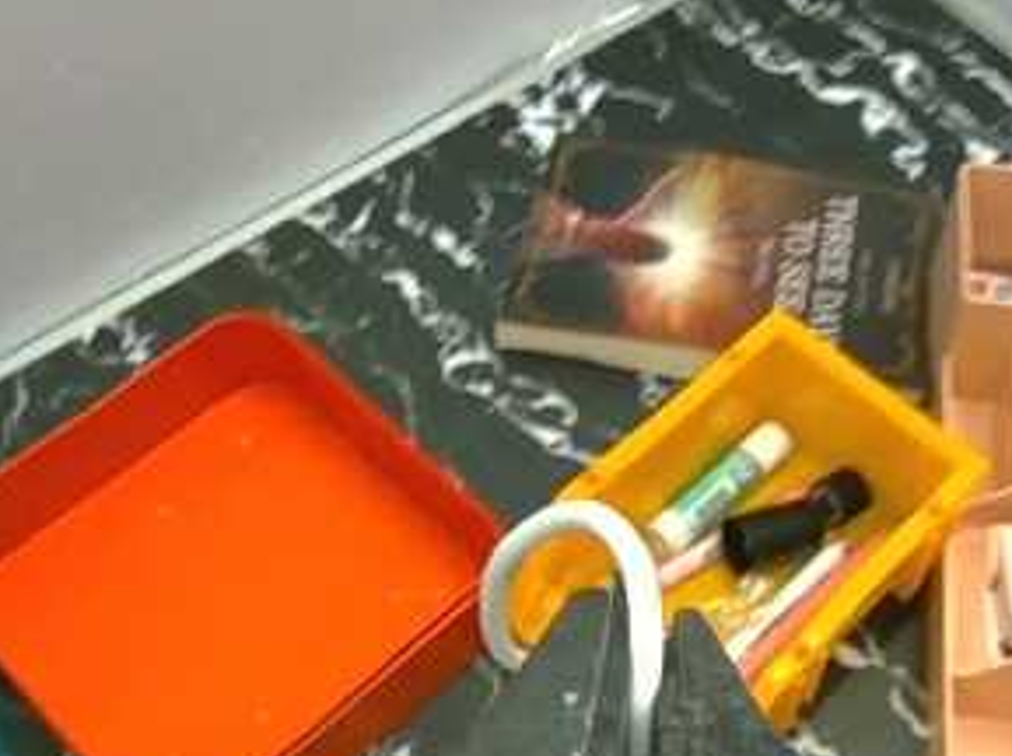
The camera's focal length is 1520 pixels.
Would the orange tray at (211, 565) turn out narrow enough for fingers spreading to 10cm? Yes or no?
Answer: No
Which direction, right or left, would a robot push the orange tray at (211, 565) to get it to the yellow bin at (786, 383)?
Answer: Right
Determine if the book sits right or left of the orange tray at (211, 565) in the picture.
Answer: Right
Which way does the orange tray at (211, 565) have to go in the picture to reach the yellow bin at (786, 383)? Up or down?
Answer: Up
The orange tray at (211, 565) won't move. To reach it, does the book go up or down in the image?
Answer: Down
